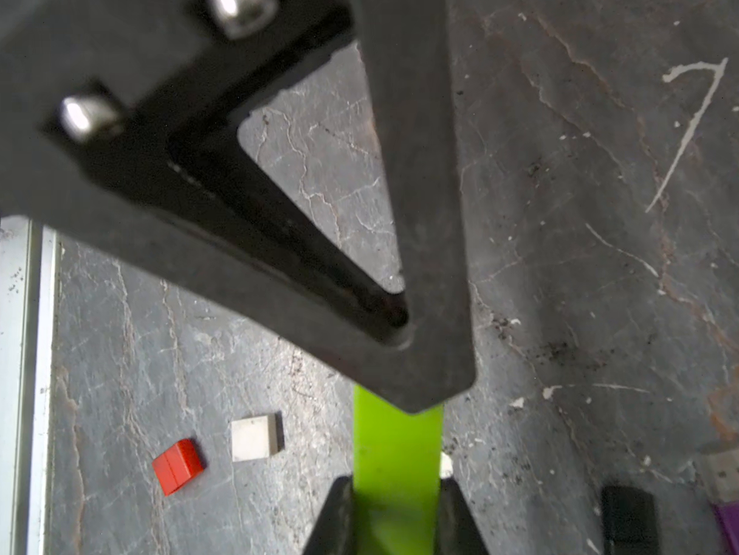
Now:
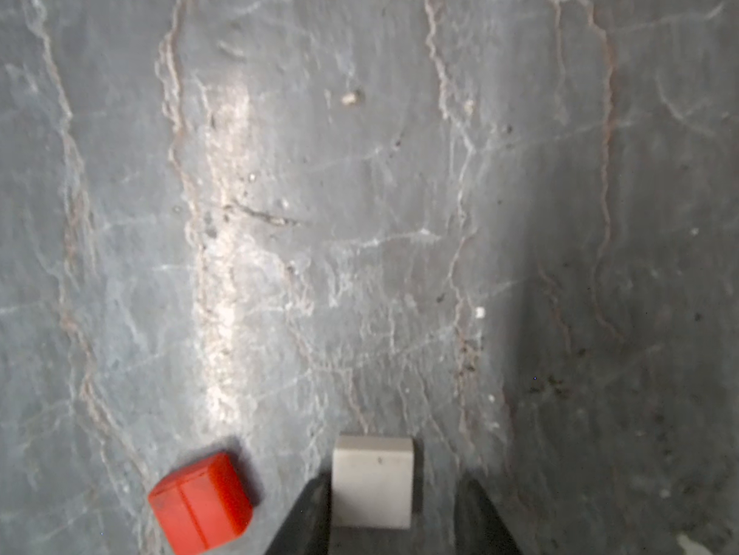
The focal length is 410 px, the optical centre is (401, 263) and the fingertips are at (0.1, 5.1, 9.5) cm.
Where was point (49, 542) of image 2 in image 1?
[112, 506]
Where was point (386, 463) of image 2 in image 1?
[255, 423]
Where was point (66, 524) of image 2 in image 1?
[120, 494]
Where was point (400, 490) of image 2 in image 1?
[262, 437]
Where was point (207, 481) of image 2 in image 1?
[179, 453]
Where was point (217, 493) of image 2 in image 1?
[184, 460]
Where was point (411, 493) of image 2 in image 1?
[268, 438]
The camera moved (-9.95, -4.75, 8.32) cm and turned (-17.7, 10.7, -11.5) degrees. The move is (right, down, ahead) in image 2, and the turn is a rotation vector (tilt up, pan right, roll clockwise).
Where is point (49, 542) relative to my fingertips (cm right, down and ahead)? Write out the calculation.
In image 1: (112, 506)
Lens distortion: small
With the camera's turn undone = (112, 506) rotated by (17.7, -10.7, 11.5) degrees = (-13, 313)
Shift in y = 313 - 542 = -229 px
Pixels from centre = 313 - 263 = 50 px
Depth = (focal length * move down - pixels from centre * move ahead) / shift = (410 * (-4.75) - 50 * 8.32) / (-229) = (-1947.5 - 416) / (-229) = -2363.5 / (-229) = 10.3 cm
Right of the camera: about -8.9 cm
Down from the camera: about 6.5 cm
From the fingertips = (right, down, depth) - fingertips = (-8.9, 6.5, 10.3) - (0.1, 5.1, 9.5) = (-9.0, 1.4, 0.8) cm
Would closing now pinch that exact spot? no
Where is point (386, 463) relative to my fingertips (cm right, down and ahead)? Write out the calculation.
In image 1: (255, 423)
Lens distortion: small
With the camera's turn undone = (255, 423) rotated by (17.7, -10.7, 11.5) degrees = (155, 257)
Shift in x = 155 - 386 = -231 px
Pixels from centre = 155 - 401 = -246 px
Depth = (focal length * move right - pixels from centre * move ahead) / shift = (410 * (-9.95) - (-246) * 8.32) / (-231) = (-4079.5 - (-2046.72)) / (-231) = -2032.78 / (-231) = 8.8 cm
Right of the camera: about -0.3 cm
Down from the camera: about 4.0 cm
From the fingertips = (right, down, depth) - fingertips = (-0.3, 4.0, 8.8) - (0.1, 5.1, 9.5) = (-0.4, -1.1, -0.7) cm
Would closing now pinch that exact spot? maybe
